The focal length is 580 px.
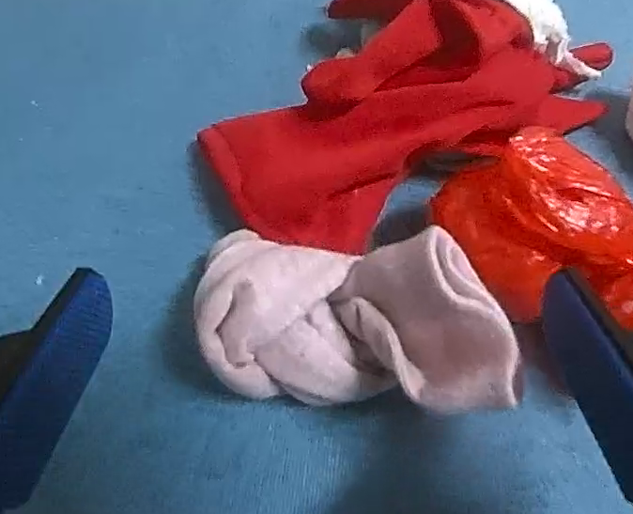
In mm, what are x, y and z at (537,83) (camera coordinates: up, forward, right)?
(51, 164, 69)

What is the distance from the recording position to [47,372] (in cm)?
8.9

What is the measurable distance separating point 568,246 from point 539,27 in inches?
4.10

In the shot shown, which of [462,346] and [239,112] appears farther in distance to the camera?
[239,112]

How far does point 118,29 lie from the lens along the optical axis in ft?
0.722

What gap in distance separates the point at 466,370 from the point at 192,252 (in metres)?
0.089

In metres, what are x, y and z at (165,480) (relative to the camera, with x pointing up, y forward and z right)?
(-0.055, 0.129, -0.035)

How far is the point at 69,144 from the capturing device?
0.601 feet

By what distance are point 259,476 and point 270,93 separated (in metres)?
0.134

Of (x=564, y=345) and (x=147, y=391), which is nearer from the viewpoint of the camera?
(x=564, y=345)

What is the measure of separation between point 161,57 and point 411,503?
18.0 centimetres

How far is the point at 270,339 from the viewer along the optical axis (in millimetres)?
123

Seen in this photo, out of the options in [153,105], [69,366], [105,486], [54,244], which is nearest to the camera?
[69,366]

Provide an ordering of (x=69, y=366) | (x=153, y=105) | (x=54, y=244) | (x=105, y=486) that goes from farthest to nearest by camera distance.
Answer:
(x=153, y=105), (x=54, y=244), (x=105, y=486), (x=69, y=366)

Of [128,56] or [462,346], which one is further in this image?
[128,56]

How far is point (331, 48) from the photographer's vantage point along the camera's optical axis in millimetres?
223

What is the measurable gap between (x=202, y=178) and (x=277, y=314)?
74 millimetres

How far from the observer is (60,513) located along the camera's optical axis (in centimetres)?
12.1

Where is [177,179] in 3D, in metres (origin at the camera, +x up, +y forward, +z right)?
(0.024, 0.180, -0.044)

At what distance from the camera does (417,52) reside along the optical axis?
149 millimetres

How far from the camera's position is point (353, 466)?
13.6 cm

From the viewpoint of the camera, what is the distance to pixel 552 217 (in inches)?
4.99

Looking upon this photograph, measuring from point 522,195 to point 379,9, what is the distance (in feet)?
0.321
